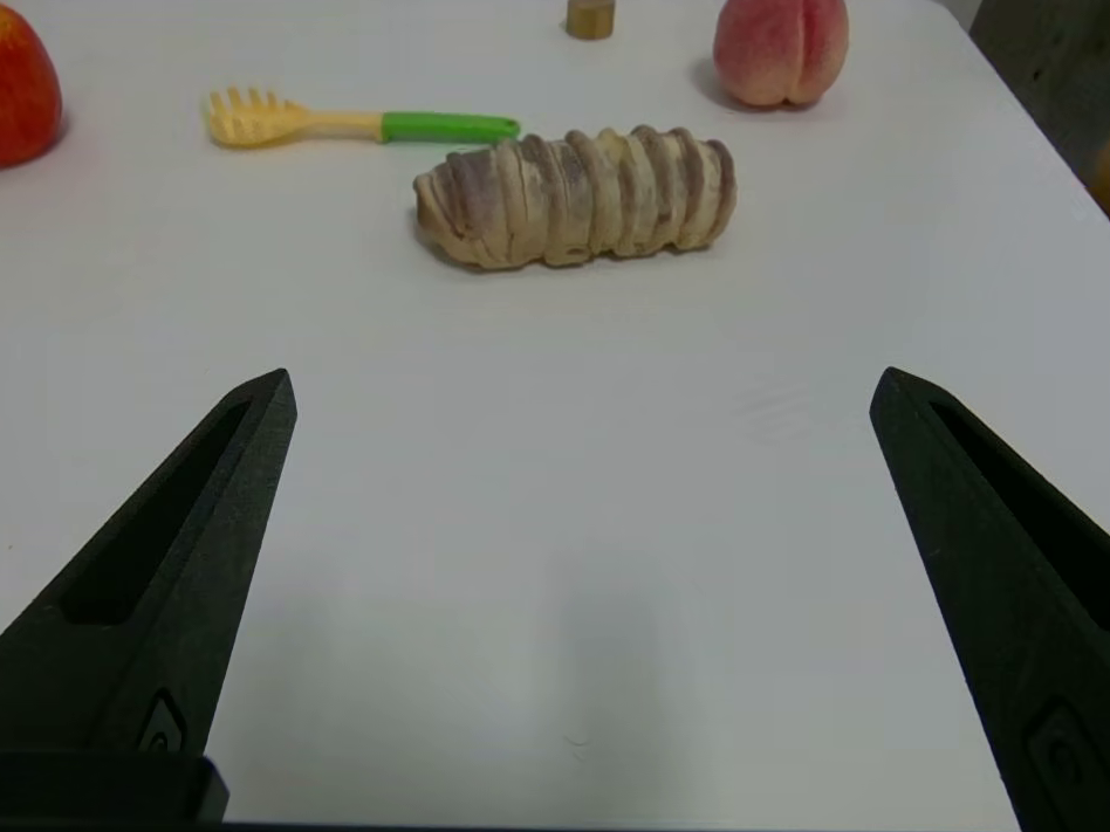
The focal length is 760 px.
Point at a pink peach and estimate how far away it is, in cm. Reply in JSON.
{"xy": [782, 36], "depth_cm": 40.3}
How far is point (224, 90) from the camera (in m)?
0.457
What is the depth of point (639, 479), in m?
0.281
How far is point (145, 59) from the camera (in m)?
0.481
